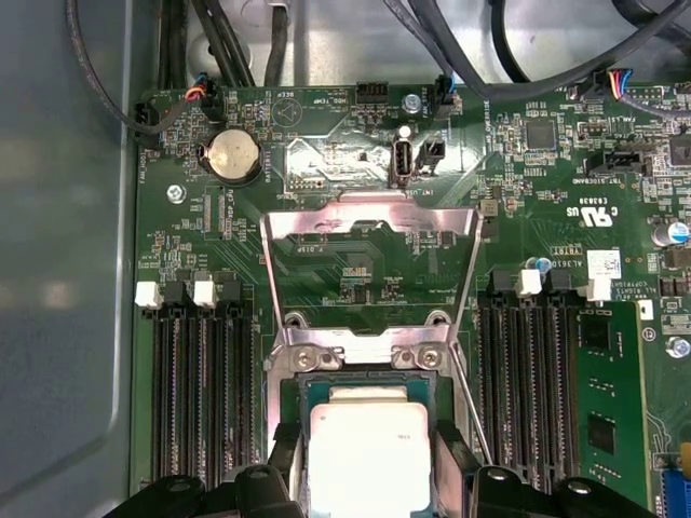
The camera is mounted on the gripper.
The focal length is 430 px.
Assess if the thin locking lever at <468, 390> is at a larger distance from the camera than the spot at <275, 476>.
Yes
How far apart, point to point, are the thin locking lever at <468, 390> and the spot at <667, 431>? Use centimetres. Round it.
Somewhere around 8 centimetres.
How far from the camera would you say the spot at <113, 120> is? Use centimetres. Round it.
That's 16 centimetres.
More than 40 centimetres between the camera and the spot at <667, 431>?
No
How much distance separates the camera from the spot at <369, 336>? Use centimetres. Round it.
16 centimetres, roughly.
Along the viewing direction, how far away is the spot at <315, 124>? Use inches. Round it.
I'd estimate 7 inches.
